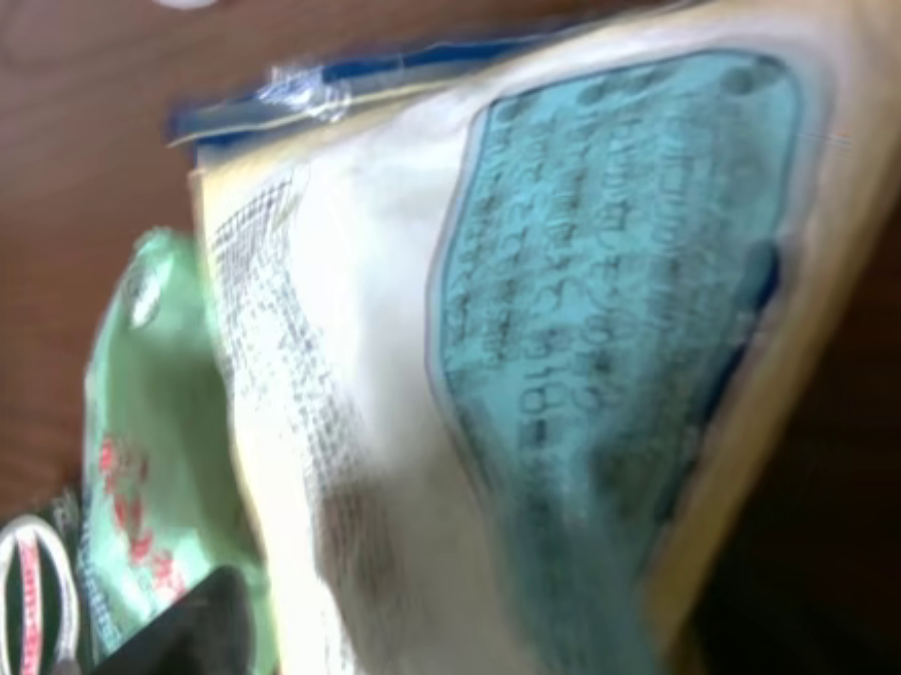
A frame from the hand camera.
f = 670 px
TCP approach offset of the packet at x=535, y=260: 19mm
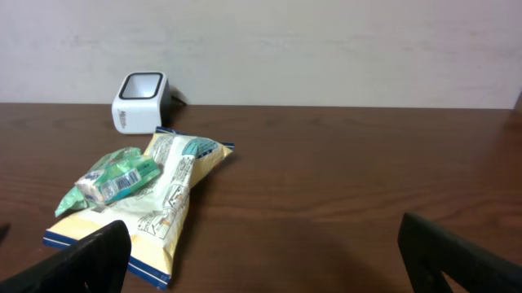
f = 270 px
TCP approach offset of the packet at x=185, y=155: 220mm
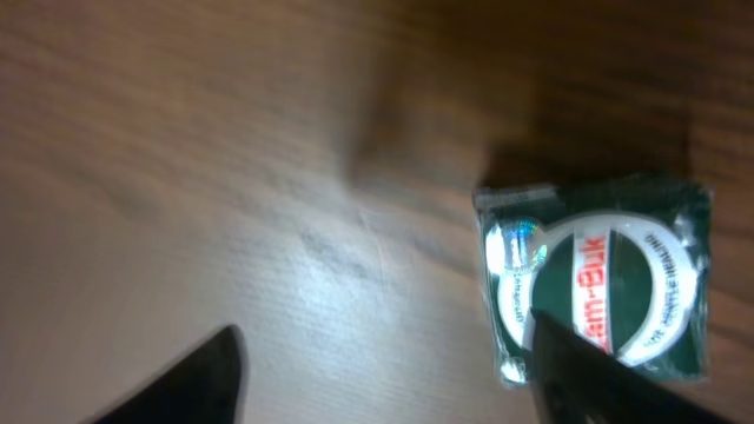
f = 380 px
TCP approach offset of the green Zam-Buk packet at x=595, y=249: 17mm
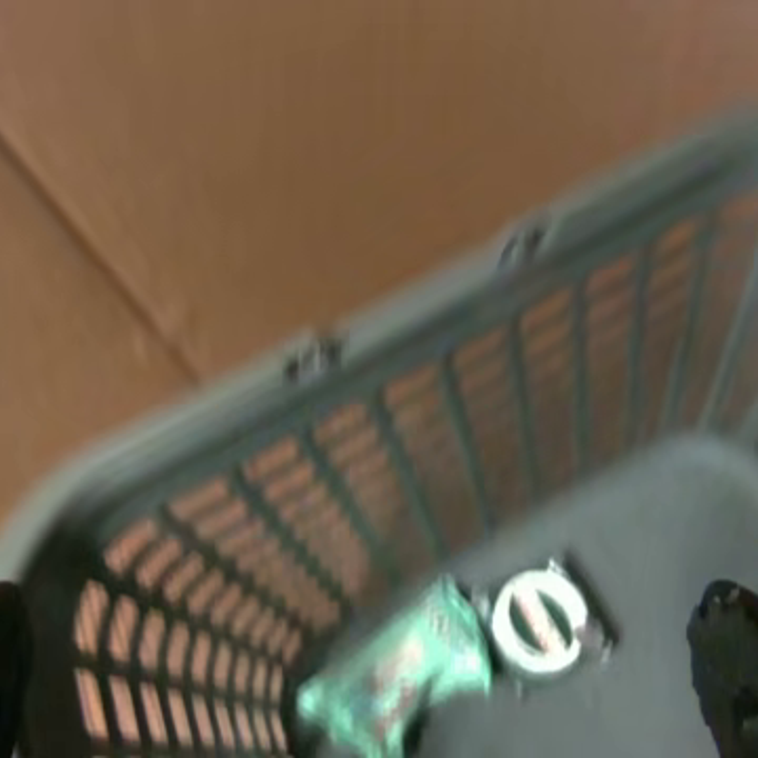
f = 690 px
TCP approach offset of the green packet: 228mm
